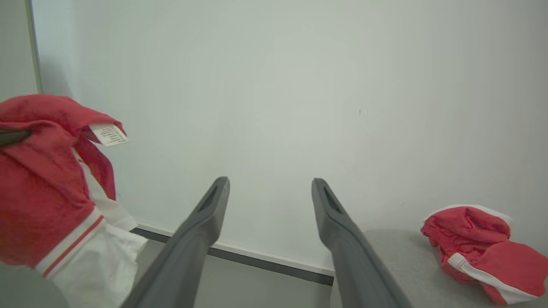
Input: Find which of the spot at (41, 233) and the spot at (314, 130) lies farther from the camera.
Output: The spot at (314, 130).
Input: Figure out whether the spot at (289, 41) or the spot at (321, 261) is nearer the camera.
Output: The spot at (289, 41).
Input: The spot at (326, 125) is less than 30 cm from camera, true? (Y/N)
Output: N.
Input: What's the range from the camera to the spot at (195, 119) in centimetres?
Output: 68 cm.
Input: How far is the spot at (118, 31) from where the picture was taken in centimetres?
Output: 66 cm.
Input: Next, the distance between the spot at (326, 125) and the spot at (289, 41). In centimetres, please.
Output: 24 cm.
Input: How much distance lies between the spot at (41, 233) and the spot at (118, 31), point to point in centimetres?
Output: 77 cm.
